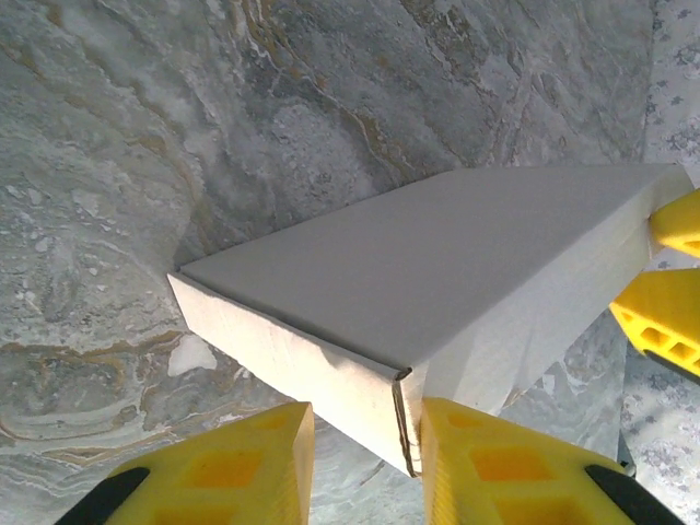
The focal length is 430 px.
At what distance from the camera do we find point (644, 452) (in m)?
0.64

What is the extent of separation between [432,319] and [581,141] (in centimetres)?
41.2

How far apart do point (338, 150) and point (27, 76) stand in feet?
0.44

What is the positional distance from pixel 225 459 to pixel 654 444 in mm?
762

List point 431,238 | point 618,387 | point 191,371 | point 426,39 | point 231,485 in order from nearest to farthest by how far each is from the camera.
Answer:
point 231,485 → point 431,238 → point 191,371 → point 426,39 → point 618,387

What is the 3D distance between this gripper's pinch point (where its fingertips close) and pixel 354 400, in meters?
0.007

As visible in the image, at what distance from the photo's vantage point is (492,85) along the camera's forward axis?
1.055 feet

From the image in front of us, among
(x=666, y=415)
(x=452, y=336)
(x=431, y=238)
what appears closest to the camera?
(x=452, y=336)

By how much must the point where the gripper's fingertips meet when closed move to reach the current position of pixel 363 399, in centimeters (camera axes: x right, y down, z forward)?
(0.1, -0.4, 0.3)

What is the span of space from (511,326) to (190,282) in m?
0.12

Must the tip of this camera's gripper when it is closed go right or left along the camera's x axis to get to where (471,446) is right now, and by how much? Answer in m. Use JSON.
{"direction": "right", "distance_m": 0.018}

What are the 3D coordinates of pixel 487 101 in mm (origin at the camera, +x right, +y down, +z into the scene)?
(98, -121, 319)

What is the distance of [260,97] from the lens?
0.20 meters

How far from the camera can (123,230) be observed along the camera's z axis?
0.549 feet

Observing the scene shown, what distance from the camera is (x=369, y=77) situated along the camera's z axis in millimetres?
242

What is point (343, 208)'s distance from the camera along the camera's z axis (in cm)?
23.1

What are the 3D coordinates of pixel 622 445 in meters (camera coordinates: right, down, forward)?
(0.399, 0.272, 0.633)

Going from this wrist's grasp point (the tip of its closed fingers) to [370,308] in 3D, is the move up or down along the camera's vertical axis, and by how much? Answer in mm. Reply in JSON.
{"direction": "up", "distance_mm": 23}

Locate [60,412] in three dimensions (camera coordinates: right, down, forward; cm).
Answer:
(-11.0, 5.6, 15.8)

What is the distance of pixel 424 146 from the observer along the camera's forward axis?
0.28 metres

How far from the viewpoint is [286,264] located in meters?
0.16

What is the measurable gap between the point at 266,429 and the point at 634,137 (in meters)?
0.61

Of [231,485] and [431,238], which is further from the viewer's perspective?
[431,238]

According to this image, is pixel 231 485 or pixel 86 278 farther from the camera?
pixel 86 278

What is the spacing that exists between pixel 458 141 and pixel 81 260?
0.24 m

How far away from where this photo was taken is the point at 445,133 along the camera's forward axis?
0.29 metres

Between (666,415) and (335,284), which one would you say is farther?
(666,415)
